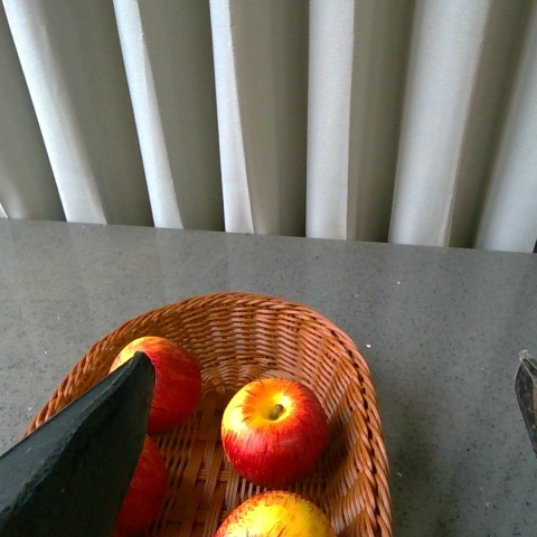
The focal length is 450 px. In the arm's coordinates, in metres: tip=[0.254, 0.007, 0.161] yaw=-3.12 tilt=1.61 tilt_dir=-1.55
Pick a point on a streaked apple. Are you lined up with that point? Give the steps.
Streaked apple: at (274, 514)
Going straight down, the gripper lands: below the image
Offset right in the image: about -0.014 m
Offset up in the image: about 0.064 m
Image right, in the arm's axes = (cos(yaw), sin(yaw)) = (cos(-3.12), sin(-3.12)) = (-1.000, -0.022)
Image up, in the arm's axes = (-sin(yaw), cos(yaw)) = (0.022, -1.000)
Move = offset right * image right + offset up * image up = -0.014 * (-1.000, -0.022) + 0.064 * (0.022, -1.000) = (0.015, -0.064) m
Goal = tip + move = (0.254, 0.007) + (0.015, -0.064) = (0.269, -0.057) m
Distance to move = sqrt(0.015^2 + (-0.064)^2) = 0.066 m
Lined up (within 0.02 m)? 0.066 >= 0.02, so no
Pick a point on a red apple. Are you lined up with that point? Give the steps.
Red apple: at (274, 424)
Going straight down, the gripper lands: below the image
Offset right in the image: about -0.015 m
Offset up in the image: about 0.129 m
Image right, in the arm's axes = (cos(yaw), sin(yaw)) = (cos(-3.12), sin(-3.12)) = (-1.000, -0.022)
Image up, in the arm's axes = (-sin(yaw), cos(yaw)) = (0.022, -1.000)
Move = offset right * image right + offset up * image up = -0.015 * (-1.000, -0.022) + 0.129 * (0.022, -1.000) = (0.018, -0.129) m
Goal = tip + move = (0.254, 0.007) + (0.018, -0.129) = (0.272, -0.122) m
Distance to move = sqrt(0.018^2 + (-0.129)^2) = 0.130 m
Lined up (within 0.02 m)? 0.130 >= 0.02, so no
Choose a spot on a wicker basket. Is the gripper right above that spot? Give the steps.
Wicker basket: at (244, 336)
Going straight down, the gripper lands: below the image
Offset right in the image: about -0.049 m
Offset up in the image: about 0.276 m
Image right, in the arm's axes = (cos(yaw), sin(yaw)) = (cos(-3.12), sin(-3.12)) = (-1.000, -0.022)
Image up, in the arm's axes = (-sin(yaw), cos(yaw)) = (0.022, -1.000)
Move = offset right * image right + offset up * image up = -0.049 * (-1.000, -0.022) + 0.276 * (0.022, -1.000) = (0.055, -0.275) m
Goal = tip + move = (0.254, 0.007) + (0.055, -0.275) = (0.309, -0.268) m
Distance to move = sqrt(0.055^2 + (-0.275)^2) = 0.280 m
Lined up (within 0.02 m)? 0.280 >= 0.02, so no
